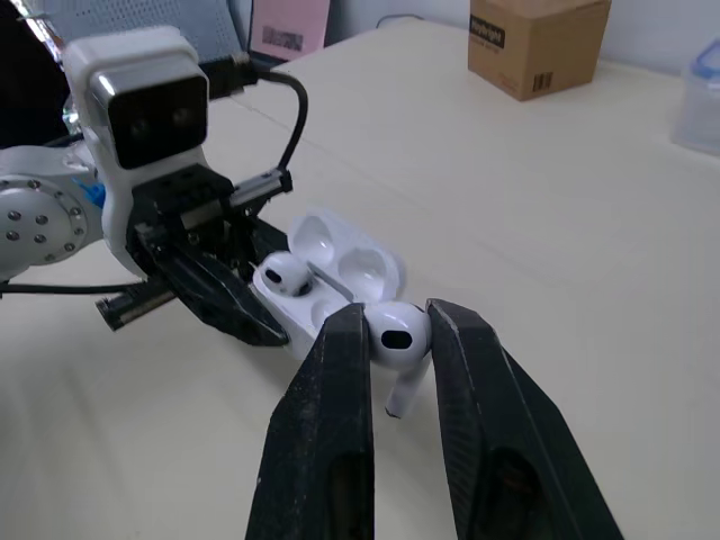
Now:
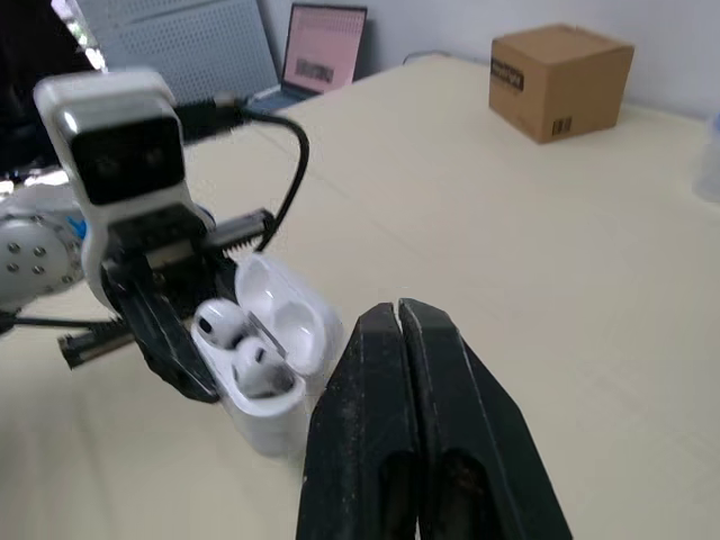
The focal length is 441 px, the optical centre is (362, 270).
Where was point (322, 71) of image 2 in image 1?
[291, 38]
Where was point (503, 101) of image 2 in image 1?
[483, 61]
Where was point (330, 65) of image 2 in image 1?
[299, 32]
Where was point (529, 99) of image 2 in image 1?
[510, 56]
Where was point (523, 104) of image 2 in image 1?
[504, 61]
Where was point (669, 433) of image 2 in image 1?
[666, 356]
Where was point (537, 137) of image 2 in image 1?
[518, 95]
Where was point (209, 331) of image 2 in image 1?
moved
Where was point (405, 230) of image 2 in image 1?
[398, 187]
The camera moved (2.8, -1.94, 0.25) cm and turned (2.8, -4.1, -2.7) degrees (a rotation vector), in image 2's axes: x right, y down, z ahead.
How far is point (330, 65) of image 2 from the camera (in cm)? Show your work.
In image 1: (299, 32)
Lens distortion: small
Without the rotation = (299, 32) rotated by (-2.8, 4.1, 2.7) degrees = (342, 59)
Disparity in x = 342 - 330 = 12 px
Pixels from centre = 342 - 362 = -20 px
Depth = (focal length × move right - pixels from centre × move ahead) / disparity = (441 × 2.8 - (-20) × 0.25) / 12 = (1234.8 - (-5)) / 12 = 1239.8 / 12 = 103.3 cm
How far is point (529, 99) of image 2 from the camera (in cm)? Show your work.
In image 1: (510, 56)
Lens distortion: small
Without the rotation = (510, 56) rotated by (-2.8, 4.1, 2.7) degrees = (552, 84)
Disparity in x = 552 - 529 = 23 px
Pixels from centre = 552 - 362 = 190 px
Depth = (focal length × move right - pixels from centre × move ahead) / disparity = (441 × 2.8 - 190 × 0.25) / 23 = (1234.8 - 47.5) / 23 = 1187.3 / 23 = 51.6 cm
